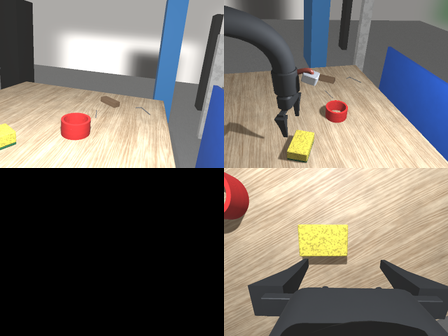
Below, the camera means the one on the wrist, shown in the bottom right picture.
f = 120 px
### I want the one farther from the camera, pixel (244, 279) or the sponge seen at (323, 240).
pixel (244, 279)

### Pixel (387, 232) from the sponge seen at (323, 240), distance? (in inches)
6.2 in

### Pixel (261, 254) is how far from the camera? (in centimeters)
28.5 cm

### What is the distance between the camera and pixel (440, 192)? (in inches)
10.5 in

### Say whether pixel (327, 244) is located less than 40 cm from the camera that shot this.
yes

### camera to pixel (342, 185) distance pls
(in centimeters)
25.9 cm

